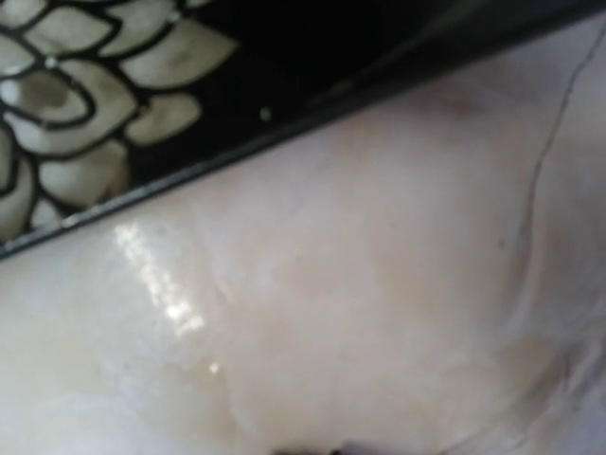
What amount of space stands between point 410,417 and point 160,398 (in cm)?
5.1

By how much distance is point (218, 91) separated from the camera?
0.251 ft

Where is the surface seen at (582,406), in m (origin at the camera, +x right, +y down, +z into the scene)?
(0.063, 0.039, 0.094)

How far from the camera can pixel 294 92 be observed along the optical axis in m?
0.07

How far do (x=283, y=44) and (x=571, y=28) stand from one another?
0.194 ft

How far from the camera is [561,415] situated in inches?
3.70

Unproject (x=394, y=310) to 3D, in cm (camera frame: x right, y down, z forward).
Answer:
(1.9, 1.6, 9.1)

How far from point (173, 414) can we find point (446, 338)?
0.188 feet

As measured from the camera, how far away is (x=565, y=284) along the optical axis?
91 millimetres

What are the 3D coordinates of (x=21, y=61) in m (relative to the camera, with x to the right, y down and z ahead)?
(-0.050, -0.030, 0.078)

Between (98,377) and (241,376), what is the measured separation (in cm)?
3.0

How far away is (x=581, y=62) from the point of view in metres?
0.09

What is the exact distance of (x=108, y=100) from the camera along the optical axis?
7.8 cm

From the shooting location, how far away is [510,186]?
89 millimetres

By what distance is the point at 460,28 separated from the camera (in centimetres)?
7.2

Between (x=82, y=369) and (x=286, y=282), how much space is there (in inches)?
1.83

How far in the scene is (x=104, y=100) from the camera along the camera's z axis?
78 mm

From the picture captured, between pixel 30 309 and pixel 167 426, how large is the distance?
0.122 feet
